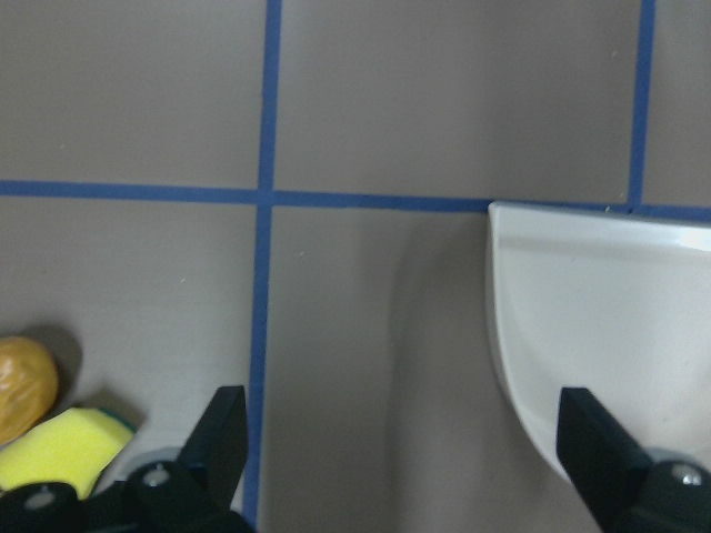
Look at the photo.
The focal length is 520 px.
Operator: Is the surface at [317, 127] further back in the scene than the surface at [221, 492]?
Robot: yes
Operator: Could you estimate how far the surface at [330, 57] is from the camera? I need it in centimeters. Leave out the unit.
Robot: 33.0
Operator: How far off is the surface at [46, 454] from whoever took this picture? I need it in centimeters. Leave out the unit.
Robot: 29.1
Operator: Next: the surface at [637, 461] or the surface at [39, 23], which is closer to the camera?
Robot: surface at [637, 461]
